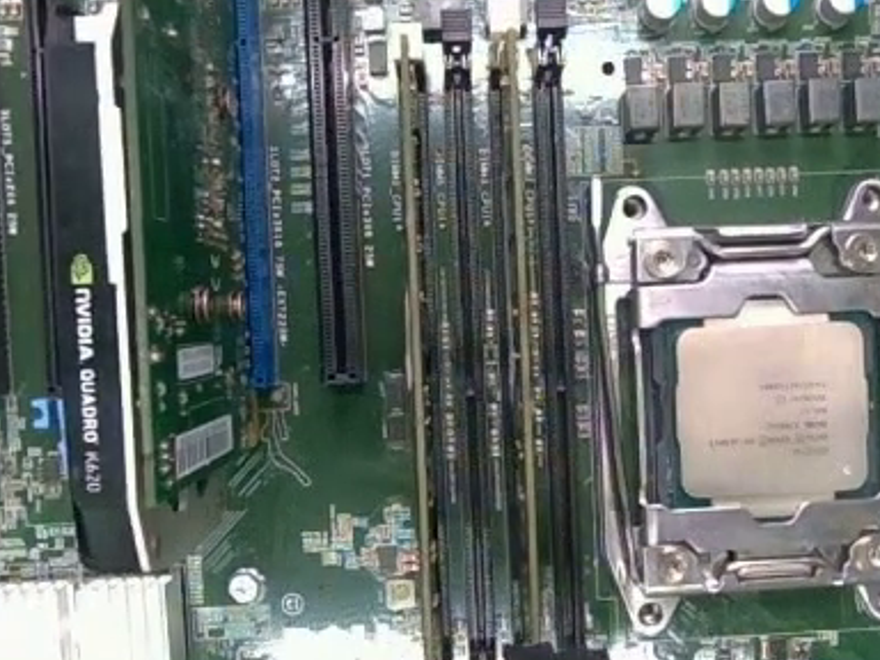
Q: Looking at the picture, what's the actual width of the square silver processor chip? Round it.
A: 4 cm.
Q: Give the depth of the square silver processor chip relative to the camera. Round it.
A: 20 cm.
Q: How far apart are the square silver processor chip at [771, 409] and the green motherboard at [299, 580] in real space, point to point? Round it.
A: 11 cm.
